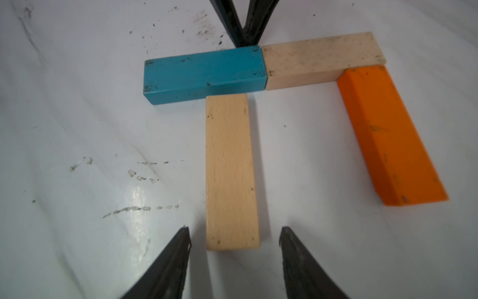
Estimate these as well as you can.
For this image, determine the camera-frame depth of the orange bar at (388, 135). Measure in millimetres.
106 mm, roughly.
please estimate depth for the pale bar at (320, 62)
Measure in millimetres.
It's 123 mm away.
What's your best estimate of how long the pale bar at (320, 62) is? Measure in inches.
About 3.5 in, I think.
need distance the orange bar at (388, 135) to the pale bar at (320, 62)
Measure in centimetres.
Roughly 6.4 cm.
